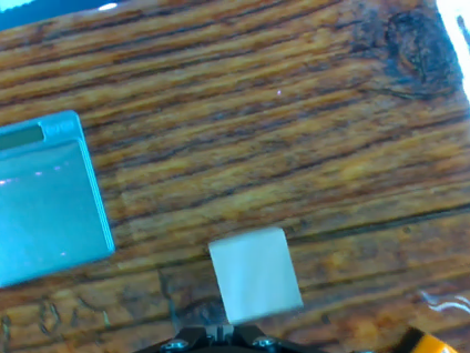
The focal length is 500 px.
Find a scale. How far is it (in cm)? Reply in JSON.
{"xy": [43, 229], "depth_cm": 42.2}
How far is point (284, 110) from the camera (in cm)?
44.2
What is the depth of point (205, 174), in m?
0.439
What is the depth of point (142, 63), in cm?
43.8
